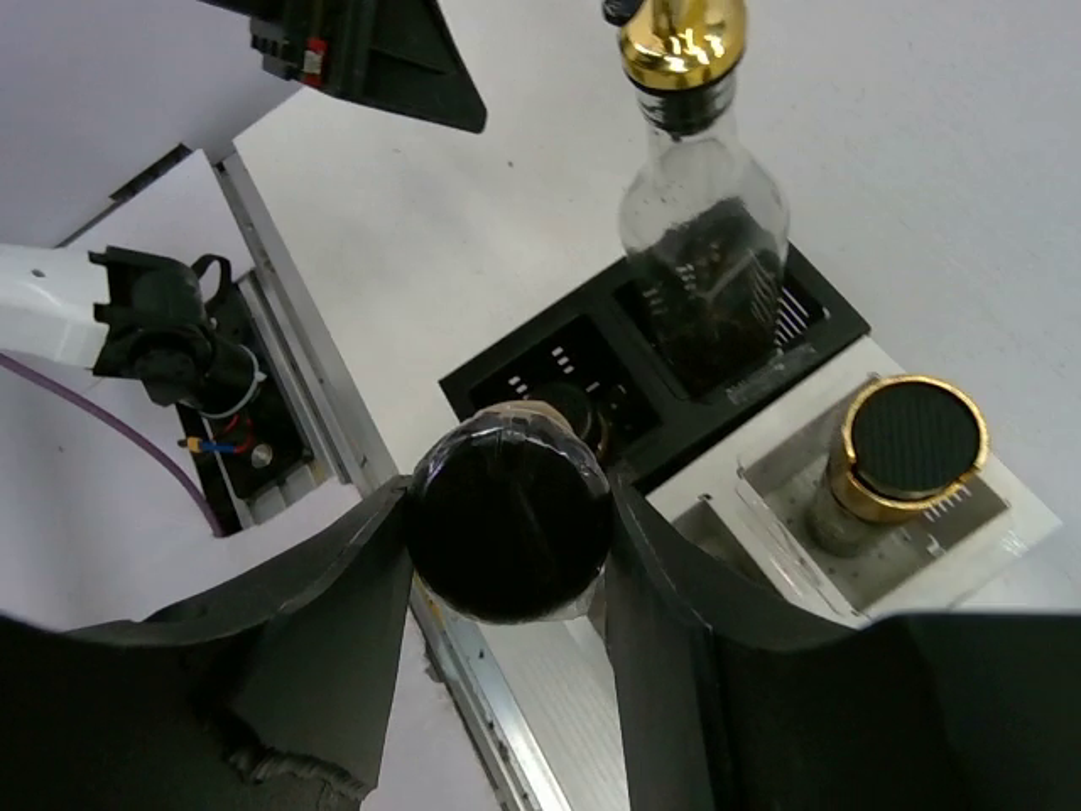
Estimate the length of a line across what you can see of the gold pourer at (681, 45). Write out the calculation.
Actual span ~ 3.3 cm
Edges: (620, 45), (744, 45)
Span in the image = 744 - 620 = 124 px
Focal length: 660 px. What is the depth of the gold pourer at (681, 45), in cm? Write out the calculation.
Depth = focal length * actual span / span in the image = 660 * 3.3 / 124 = 17.6 cm
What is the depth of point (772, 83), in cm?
51.4
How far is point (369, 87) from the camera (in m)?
0.299
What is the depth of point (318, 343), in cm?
57.6
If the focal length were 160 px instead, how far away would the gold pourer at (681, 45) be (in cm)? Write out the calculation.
Depth = focal length * actual span / span in the image = 160 * 3.3 / 124 = 4.3 cm
